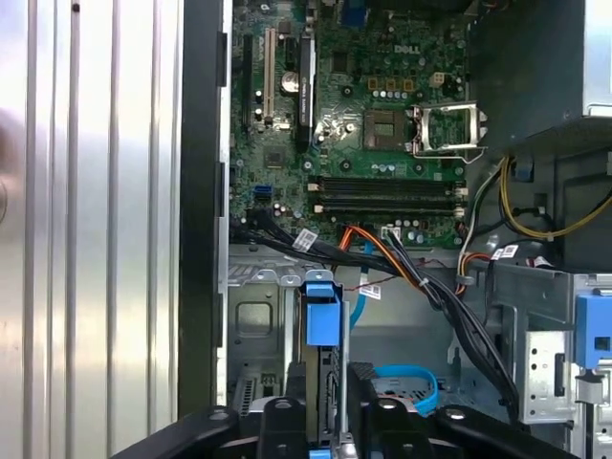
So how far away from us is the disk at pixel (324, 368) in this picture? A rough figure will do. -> around 24cm
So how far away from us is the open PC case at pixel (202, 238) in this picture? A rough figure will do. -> around 21cm
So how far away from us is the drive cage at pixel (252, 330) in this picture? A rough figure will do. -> around 39cm
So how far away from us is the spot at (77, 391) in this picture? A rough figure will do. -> around 37cm
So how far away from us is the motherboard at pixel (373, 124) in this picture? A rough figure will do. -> around 38cm
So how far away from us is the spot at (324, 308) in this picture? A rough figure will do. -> around 24cm
